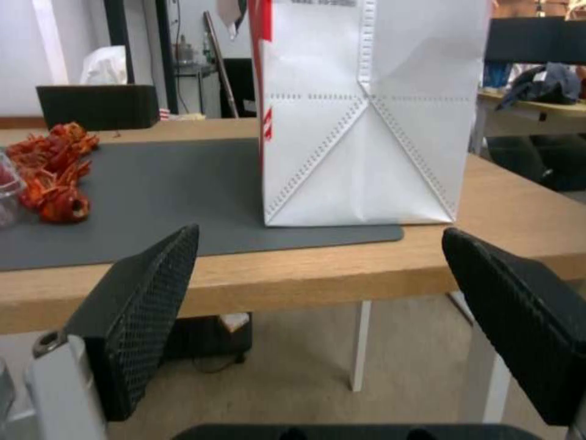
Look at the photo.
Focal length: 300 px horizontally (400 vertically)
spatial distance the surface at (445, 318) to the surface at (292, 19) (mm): 1643
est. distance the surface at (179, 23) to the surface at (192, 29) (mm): 136
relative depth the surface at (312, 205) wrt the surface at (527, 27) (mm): -791
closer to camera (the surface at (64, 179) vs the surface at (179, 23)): surface at (64, 179)
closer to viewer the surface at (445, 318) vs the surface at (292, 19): surface at (292, 19)
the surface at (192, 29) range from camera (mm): 2465
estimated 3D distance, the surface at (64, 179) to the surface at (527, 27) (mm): 1450
